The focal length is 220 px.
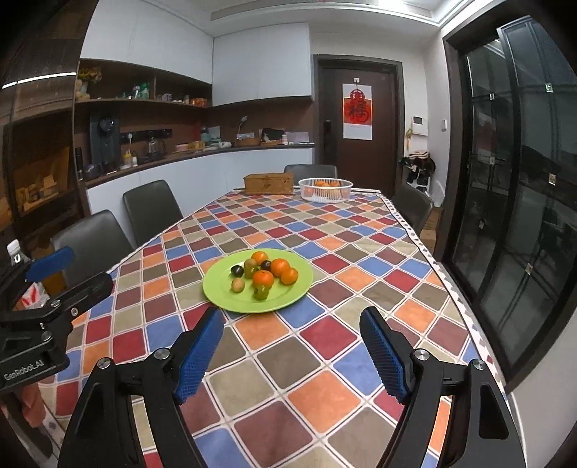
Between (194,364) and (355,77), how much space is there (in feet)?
9.064

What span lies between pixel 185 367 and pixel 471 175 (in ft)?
6.765

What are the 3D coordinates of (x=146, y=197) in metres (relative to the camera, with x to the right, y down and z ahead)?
(-0.835, -0.294, 1.056)

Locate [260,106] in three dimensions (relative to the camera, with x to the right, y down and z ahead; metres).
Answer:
(-0.337, -1.520, 2.017)

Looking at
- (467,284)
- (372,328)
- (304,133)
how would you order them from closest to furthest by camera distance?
(372,328)
(467,284)
(304,133)

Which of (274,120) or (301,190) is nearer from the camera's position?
(301,190)

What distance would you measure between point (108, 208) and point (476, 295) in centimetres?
240.3

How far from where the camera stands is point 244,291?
1.345 ft

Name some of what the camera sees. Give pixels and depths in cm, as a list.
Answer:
- green plate (223, 302): 36.0 cm
- white basket (320, 197): 95.6 cm

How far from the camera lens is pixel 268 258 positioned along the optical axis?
1.656 ft

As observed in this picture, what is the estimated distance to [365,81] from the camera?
1.875 m

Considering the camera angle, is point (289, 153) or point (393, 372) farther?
point (289, 153)

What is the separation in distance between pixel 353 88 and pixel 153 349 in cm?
271.1

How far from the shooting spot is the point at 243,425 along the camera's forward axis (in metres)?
0.187

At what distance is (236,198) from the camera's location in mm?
1088

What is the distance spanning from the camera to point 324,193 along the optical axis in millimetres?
934

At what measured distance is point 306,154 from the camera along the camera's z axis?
198.1cm

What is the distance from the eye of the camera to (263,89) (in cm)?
169.6
